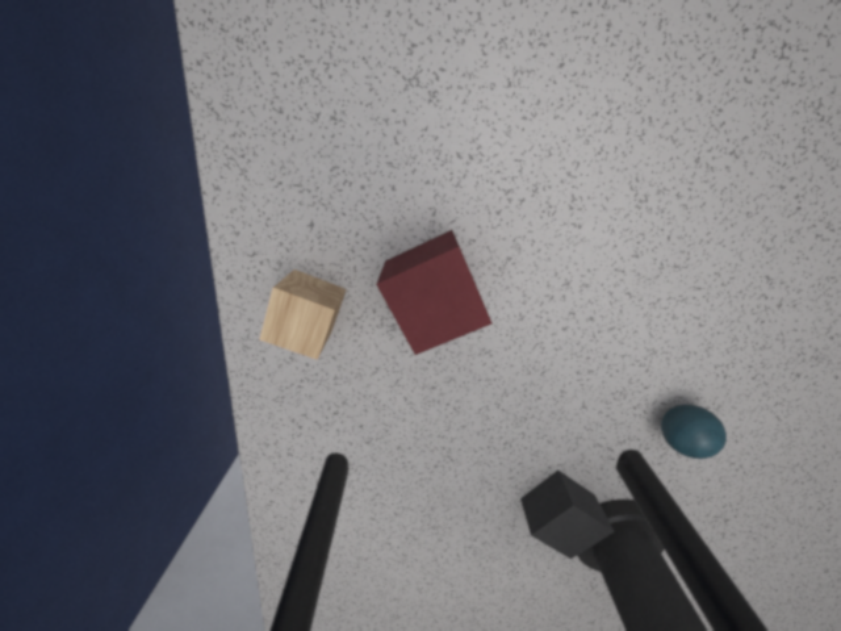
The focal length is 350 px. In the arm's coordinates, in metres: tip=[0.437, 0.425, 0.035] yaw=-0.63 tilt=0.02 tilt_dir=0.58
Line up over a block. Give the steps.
Block: pixel (432, 293)
Where the gripper would land: (451, 307)
Offset right in the picture ≈ -0.011 m
Offset up in the picture ≈ 0.009 m
Picture right, in the arm's axes = (cos(yaw), sin(yaw)) = (cos(-0.63), sin(-0.63)) = (0.808, -0.589)
Picture up, in the arm's axes = (-sin(yaw), cos(yaw)) = (0.589, 0.808)
Move = offset right · picture right + offset up · picture up = -0.011 · (0.808, -0.589) + 0.009 · (0.589, 0.808) = (-0.004, 0.014) m
Target = tip + move = (0.437, 0.425) + (-0.004, 0.014) = (0.433, 0.439) m
Distance to move = √((-0.004)² + 0.014²) = 0.015 m
Lined up before moving (within 0.02 m)? 0.015 < 0.02, so yes
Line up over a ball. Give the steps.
Ball: pixel (693, 431)
Where the gripper would land: (451, 307)
Offset right in the picture ≈ 0.188 m
Offset up in the picture ≈ -0.118 m
Picture right, in the arm's axes = (cos(yaw), sin(yaw)) = (cos(-0.63), sin(-0.63)) = (0.808, -0.589)
Picture up, in the arm's axes = (-sin(yaw), cos(yaw)) = (0.589, 0.808)
Move = offset right · picture right + offset up · picture up = 0.188 · (0.808, -0.589) + (-0.118) · (0.589, 0.808) = (0.082, -0.206) m
Target = tip + move = (0.437, 0.425) + (0.082, -0.206) = (0.519, 0.219) m
Distance to move = √(0.082² + (-0.206)²) = 0.222 m
Lined up before moving (within 0.02 m)? 0.222 ≥ 0.02, so no
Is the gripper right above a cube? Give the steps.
Cube: pixel (302, 313)
Where the gripper would land: (451, 307)
Offset right in the picture ≈ -0.095 m
Offset up in the picture ≈ -0.007 m
Picture right, in the arm's axes = (cos(yaw), sin(yaw)) = (cos(-0.63), sin(-0.63)) = (0.808, -0.589)
Picture up, in the arm's axes = (-sin(yaw), cos(yaw)) = (0.589, 0.808)
Move = offset right · picture right + offset up · picture up = -0.095 · (0.808, -0.589) + (-0.007) · (0.589, 0.808) = (-0.081, 0.050) m
Target = tip + move = (0.437, 0.425) + (-0.081, 0.050) = (0.356, 0.475) m
Distance to move = √((-0.081)² + 0.050²) = 0.095 m
Lined up (within 0.02 m)? 0.095 ≥ 0.02, so no
